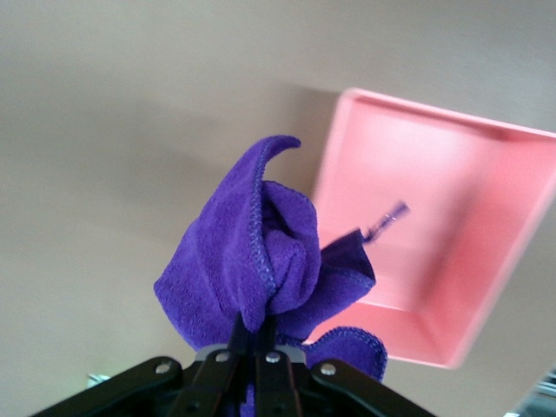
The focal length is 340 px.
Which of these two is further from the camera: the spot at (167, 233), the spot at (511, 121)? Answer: spot at (167, 233)
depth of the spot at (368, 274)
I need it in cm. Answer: 19.1
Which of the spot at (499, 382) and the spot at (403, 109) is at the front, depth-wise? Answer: spot at (403, 109)
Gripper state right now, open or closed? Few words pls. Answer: Closed, pinching something
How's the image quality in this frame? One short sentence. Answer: It's a bit soft and hazy, but the main objects are still clear.
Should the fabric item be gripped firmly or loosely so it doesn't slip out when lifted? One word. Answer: Firmly
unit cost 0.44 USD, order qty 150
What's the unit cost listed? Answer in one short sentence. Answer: The unit cost is 0.44 USD.
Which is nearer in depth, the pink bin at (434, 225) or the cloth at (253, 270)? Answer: cloth
